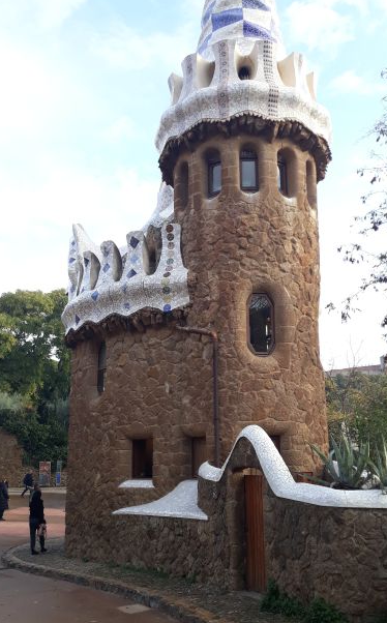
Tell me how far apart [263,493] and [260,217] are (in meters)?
4.84

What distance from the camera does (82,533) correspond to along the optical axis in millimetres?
11402

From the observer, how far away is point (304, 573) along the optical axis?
628 cm

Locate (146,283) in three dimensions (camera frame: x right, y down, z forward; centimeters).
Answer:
(-78, -47, 1087)

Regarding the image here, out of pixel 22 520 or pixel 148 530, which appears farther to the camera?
pixel 22 520

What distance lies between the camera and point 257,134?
35.5ft

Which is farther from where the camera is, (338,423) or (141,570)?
(338,423)

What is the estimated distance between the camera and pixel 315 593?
6059 millimetres

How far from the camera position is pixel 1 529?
16861mm

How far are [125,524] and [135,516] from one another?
328 millimetres

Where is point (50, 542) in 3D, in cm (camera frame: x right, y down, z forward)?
(-305, 492, 1397)

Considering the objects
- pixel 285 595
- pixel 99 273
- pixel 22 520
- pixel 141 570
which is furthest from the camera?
pixel 22 520

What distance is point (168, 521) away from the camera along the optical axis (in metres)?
9.21

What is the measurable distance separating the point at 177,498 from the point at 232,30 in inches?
326

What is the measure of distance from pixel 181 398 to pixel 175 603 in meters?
3.63

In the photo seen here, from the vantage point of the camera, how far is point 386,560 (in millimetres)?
5811

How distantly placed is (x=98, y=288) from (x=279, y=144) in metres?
3.98

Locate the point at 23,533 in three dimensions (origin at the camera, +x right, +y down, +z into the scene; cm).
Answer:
(-418, 545, 1614)

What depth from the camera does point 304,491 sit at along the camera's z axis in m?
6.45

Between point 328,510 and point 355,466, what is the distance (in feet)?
3.98

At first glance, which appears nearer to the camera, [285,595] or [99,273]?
[285,595]

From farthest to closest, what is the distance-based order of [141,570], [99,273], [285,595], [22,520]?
[22,520], [99,273], [141,570], [285,595]

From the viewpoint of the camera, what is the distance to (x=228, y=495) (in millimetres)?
7982
